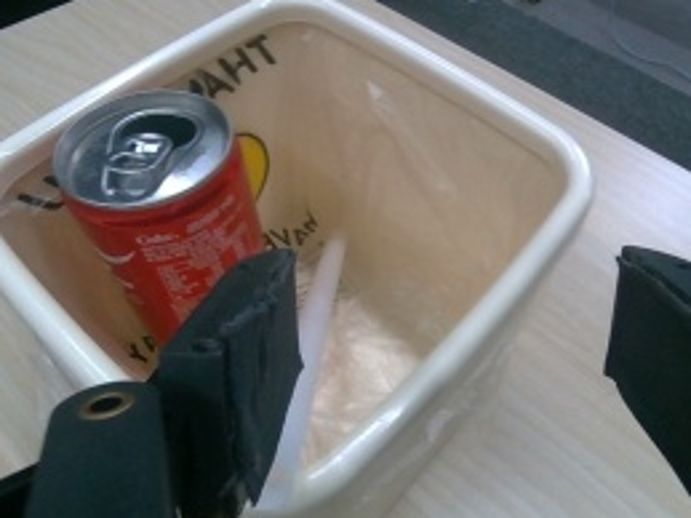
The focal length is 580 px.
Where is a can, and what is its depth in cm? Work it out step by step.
Position in the image: (150, 169)
Opposite edges: (96, 246), (239, 153)
Size in the image = sqrt((239 - 96)^2 + (246 - 153)^2) = 171 px
True size ≈ 5.2 cm
Depth = focal length * true size / size in the image = 580 * 5.2 / 171 = 17.6 cm
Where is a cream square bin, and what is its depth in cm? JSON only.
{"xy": [417, 161], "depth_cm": 25.3}
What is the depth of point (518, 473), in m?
0.275
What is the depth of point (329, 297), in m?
0.316
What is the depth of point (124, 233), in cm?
17.3
